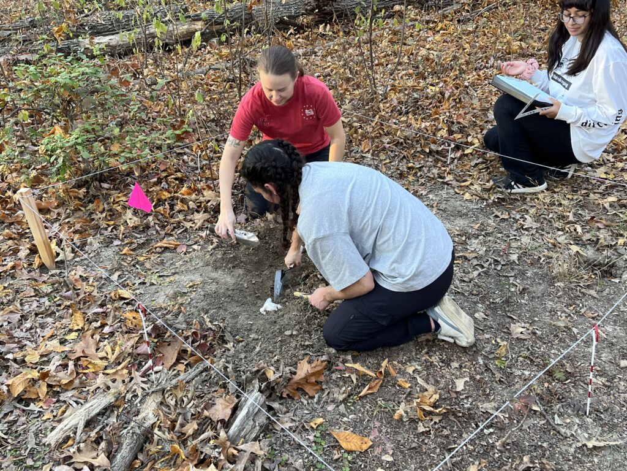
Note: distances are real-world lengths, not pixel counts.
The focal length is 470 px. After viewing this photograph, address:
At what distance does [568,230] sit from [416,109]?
239 centimetres

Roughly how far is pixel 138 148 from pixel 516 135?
134 inches

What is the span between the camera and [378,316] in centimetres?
254

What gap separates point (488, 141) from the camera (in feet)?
14.5

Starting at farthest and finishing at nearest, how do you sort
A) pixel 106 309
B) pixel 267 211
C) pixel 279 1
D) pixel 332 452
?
pixel 279 1
pixel 267 211
pixel 106 309
pixel 332 452

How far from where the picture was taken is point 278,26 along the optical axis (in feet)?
25.6

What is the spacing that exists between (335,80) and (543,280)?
3930mm

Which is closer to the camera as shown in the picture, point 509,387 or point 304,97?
point 509,387

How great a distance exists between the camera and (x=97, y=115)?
458 centimetres

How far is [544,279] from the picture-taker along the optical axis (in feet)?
10.6

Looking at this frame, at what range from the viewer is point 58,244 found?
365 cm

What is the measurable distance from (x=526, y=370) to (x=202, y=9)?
707cm

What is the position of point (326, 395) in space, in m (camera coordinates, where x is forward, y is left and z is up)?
(2.53, -0.07, -0.86)

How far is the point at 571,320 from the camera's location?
291 centimetres

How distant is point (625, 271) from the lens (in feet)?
10.6

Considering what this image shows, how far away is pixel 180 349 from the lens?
2.77 m

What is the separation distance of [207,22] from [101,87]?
3.56 metres

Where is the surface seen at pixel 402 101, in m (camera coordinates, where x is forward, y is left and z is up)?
(5.52, -1.04, 1.57)

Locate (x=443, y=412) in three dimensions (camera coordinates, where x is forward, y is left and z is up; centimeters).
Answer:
(241, -66, -90)

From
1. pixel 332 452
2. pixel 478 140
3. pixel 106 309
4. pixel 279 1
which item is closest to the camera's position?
pixel 332 452

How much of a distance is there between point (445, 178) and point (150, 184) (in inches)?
107

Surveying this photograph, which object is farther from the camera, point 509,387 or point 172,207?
point 172,207

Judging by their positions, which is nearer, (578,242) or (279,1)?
(578,242)
